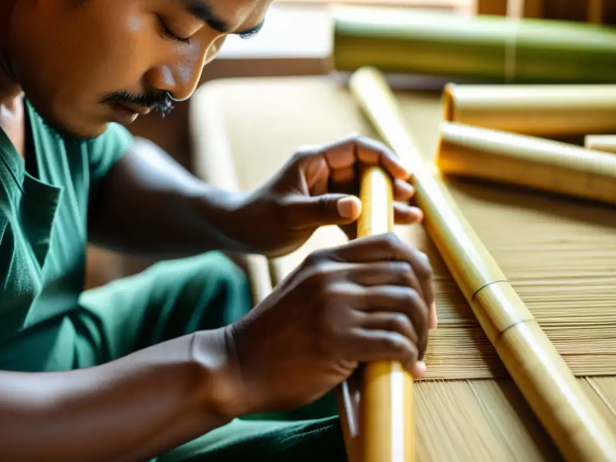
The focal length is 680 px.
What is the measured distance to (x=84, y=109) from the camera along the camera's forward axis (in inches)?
23.3

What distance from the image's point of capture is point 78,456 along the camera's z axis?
480 millimetres

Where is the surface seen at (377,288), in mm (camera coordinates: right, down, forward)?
(50, 41, 488)

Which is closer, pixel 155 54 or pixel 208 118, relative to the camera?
pixel 155 54

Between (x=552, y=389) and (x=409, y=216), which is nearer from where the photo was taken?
(x=552, y=389)

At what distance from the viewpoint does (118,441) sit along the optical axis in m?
0.49

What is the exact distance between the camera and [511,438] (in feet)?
1.45

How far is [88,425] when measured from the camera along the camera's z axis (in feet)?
1.59

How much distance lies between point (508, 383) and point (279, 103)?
72 centimetres

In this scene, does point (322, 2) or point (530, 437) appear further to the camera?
point (322, 2)

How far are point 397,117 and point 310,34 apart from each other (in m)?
0.67

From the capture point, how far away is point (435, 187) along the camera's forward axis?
2.38 ft

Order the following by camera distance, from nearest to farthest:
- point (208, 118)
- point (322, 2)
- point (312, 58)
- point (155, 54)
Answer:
point (155, 54), point (208, 118), point (312, 58), point (322, 2)

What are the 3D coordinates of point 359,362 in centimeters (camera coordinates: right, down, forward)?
(4, 9, 48)

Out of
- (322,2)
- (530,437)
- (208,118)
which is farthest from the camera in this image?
(322,2)

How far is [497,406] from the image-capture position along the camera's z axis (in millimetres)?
470

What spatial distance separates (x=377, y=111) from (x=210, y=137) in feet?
0.79

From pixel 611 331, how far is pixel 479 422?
15 centimetres

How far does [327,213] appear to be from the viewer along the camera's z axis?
661mm

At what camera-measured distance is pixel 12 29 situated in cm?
57

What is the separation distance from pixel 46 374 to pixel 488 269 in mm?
364

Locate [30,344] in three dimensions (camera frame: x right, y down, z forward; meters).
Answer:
(-0.28, 0.12, 0.70)

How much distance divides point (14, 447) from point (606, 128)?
749mm
